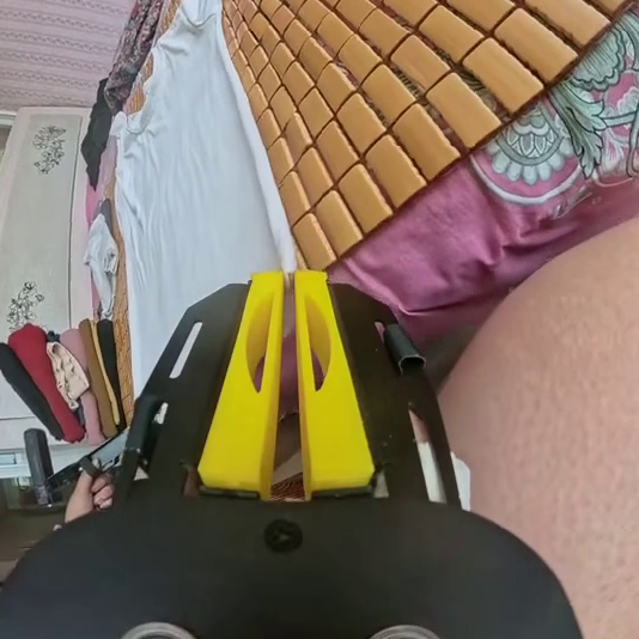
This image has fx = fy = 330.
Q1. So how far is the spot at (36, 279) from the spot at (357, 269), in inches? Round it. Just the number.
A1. 56

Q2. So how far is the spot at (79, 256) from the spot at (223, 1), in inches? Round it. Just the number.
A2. 50

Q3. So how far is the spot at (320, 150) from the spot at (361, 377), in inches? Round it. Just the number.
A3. 7

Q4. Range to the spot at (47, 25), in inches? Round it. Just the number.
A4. 34

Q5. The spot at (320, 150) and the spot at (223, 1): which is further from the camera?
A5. spot at (223, 1)

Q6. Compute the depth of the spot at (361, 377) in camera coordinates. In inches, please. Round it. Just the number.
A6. 3

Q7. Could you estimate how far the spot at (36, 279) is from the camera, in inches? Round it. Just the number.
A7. 41

